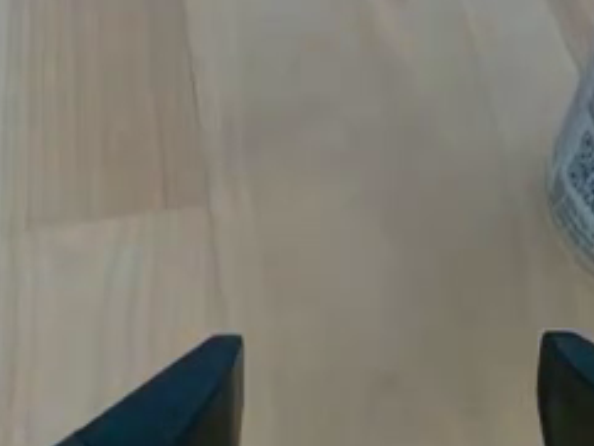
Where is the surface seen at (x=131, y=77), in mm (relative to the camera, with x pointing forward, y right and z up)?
(198, -41, 36)

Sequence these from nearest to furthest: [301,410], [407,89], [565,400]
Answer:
[565,400] → [301,410] → [407,89]

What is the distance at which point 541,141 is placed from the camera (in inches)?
7.32

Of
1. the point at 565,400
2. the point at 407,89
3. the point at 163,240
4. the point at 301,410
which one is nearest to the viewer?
the point at 565,400

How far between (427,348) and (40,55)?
4.79 inches

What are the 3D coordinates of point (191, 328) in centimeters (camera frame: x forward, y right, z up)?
(16.2, -2.1, -2.1)

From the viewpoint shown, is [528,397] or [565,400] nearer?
[565,400]

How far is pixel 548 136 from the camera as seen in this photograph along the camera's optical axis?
18.6 cm

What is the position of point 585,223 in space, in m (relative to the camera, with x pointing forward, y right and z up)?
(0.164, 0.060, 0.000)

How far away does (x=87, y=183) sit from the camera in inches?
7.15

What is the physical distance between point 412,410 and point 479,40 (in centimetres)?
10.0

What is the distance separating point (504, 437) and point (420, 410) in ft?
0.053

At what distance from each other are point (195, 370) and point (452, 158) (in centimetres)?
10.8

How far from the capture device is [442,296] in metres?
0.165

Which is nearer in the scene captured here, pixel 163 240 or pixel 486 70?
pixel 163 240

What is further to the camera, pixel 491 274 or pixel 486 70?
pixel 486 70

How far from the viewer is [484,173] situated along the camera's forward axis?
0.594 feet

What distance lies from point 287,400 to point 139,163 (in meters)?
0.066

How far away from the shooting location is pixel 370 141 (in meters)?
0.186

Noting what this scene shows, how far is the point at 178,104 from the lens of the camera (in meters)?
0.193

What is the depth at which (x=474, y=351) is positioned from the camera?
15.8cm

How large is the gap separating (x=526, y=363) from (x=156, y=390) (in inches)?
3.70

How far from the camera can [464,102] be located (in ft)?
0.631
